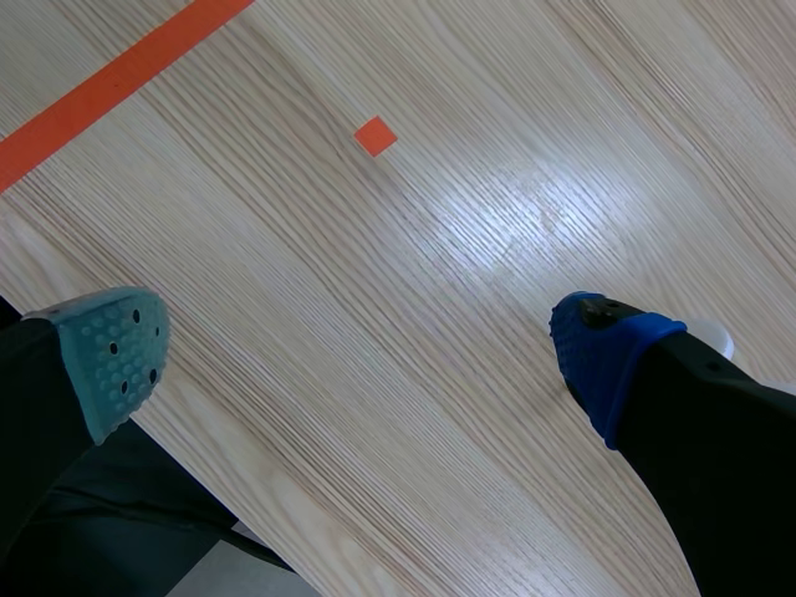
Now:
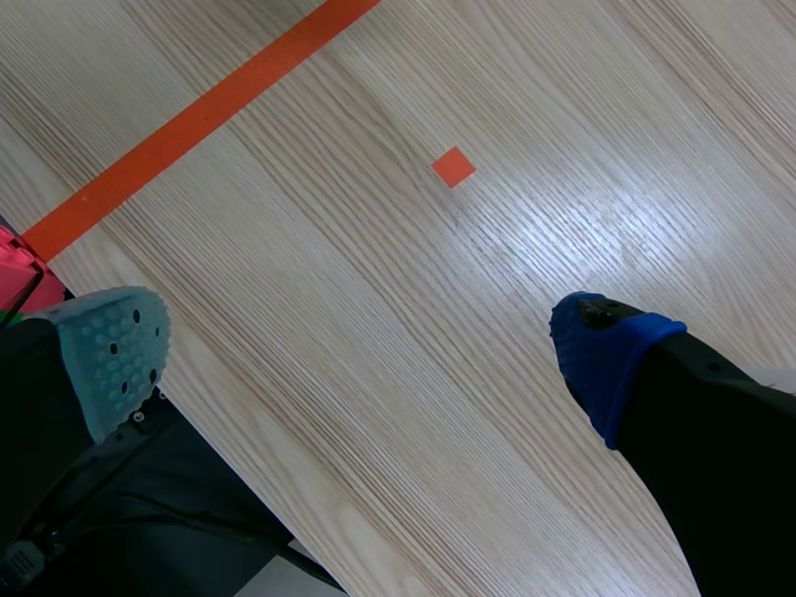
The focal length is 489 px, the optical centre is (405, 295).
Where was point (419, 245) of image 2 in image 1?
[344, 214]
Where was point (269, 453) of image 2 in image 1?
[197, 426]
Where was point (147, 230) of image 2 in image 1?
[56, 202]
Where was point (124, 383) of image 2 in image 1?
on the gripper
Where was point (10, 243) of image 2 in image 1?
out of view
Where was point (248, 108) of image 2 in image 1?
[162, 76]
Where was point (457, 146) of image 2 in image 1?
[379, 115]
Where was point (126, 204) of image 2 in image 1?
[31, 175]
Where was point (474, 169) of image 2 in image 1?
[396, 138]
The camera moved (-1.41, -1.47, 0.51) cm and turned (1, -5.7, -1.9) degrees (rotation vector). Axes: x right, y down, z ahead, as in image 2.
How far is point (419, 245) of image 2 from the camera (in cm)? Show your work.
In image 1: (344, 214)
Lens distortion: small
Without the rotation = (344, 214) rotated by (-1, 5.7, 1.9) degrees = (396, 222)
Shift in x = 396 − 419 = -23 px
Pixels from centre = 396 − 405 = -9 px
Depth = (focal length × move right − pixels from centre × move ahead) / shift = (489 × (-1.41) − (-9) × 0.51) / (-23) = (-689.49 − (-4.59)) / (-23) = -684.9 / (-23) = 29.8 cm
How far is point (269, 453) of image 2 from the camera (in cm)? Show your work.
In image 1: (197, 426)
Lens distortion: small
Without the rotation = (197, 426) rotated by (-1, 5.7, 1.9) degrees = (247, 424)
Shift in y = 424 − 453 = -29 px
Pixels from centre = 424 − 295 = 129 px
Depth = (focal length × move down − pixels from centre × move ahead) / shift = (489 × (-1.47) − 129 × 0.51) / (-29) = (-718.83 − 65.79) / (-29) = -784.62 / (-29) = 27.1 cm
